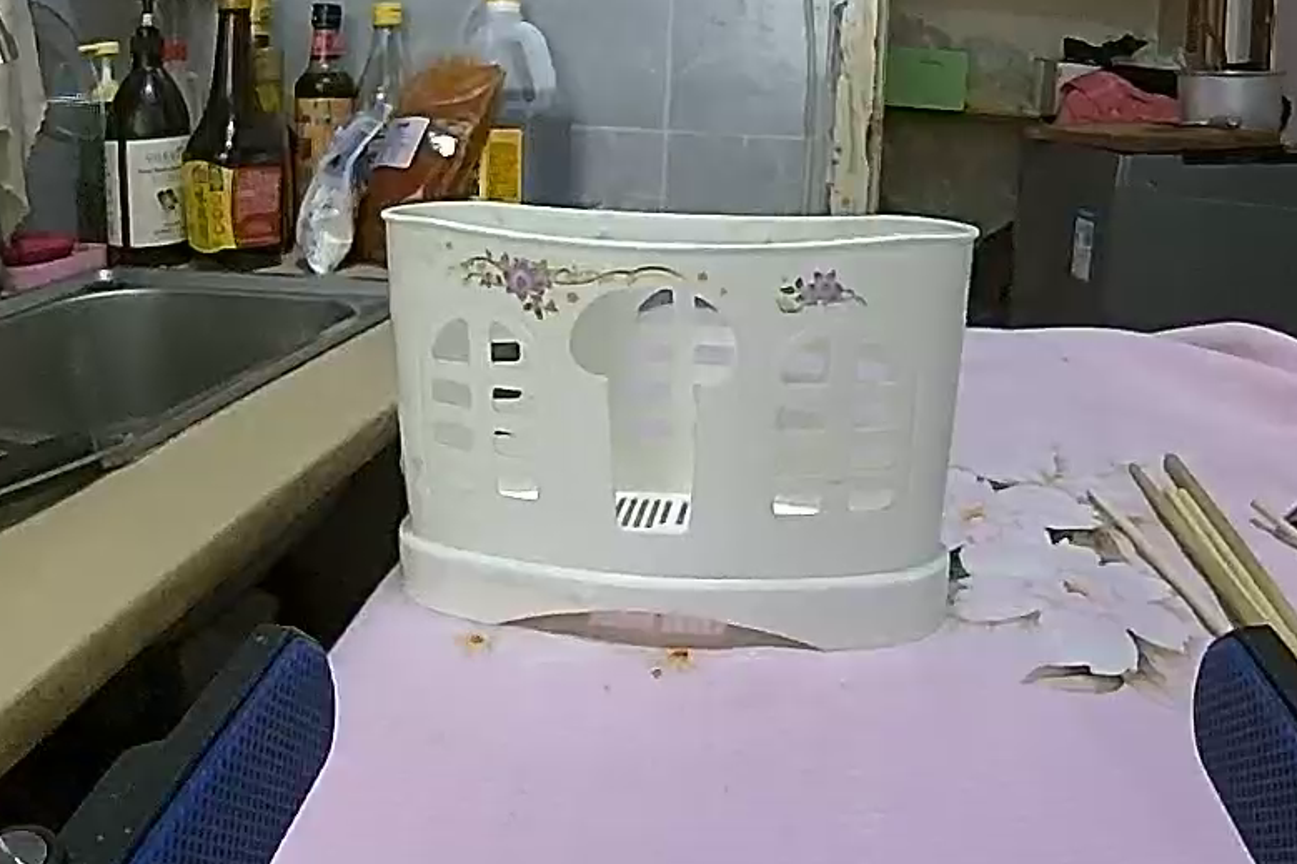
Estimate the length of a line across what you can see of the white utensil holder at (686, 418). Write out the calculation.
Physical size ≈ 17.4 cm
Opposite edges: (400, 417), (949, 435)
Apparent size = sqrt((949 - 400)^2 + (435 - 417)^2) = 549 px
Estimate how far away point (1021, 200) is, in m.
1.732
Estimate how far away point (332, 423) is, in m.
0.475
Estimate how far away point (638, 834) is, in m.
0.222
